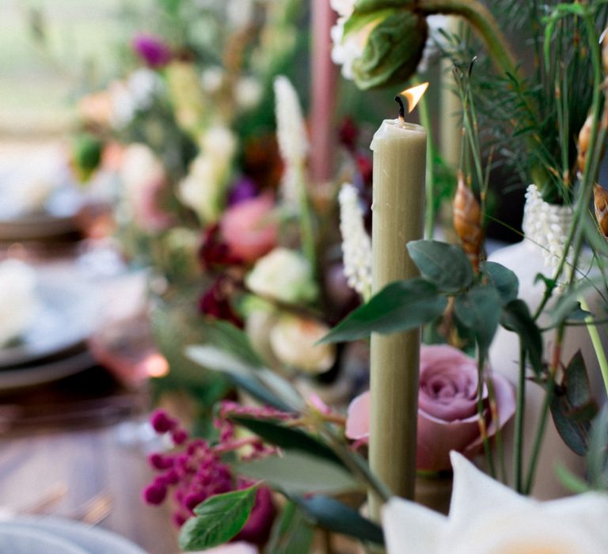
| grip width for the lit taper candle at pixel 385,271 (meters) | 0.019 |
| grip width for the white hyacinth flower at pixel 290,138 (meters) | 0.021 |
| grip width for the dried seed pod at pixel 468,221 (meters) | 0.011 |
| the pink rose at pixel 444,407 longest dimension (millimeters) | 80 |
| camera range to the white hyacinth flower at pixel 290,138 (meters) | 0.806 |
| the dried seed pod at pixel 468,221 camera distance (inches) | 18.2 |
